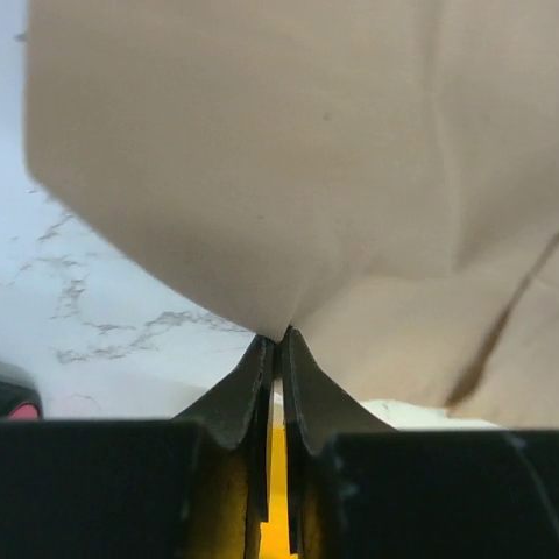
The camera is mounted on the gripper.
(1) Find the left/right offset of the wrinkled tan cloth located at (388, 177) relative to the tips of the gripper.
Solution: right 5.3 centimetres
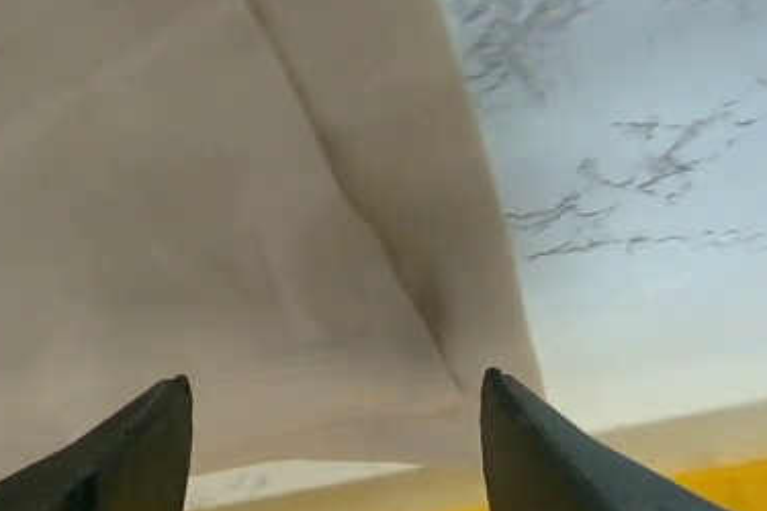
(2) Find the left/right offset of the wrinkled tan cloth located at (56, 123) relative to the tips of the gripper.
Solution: left 5.4 centimetres
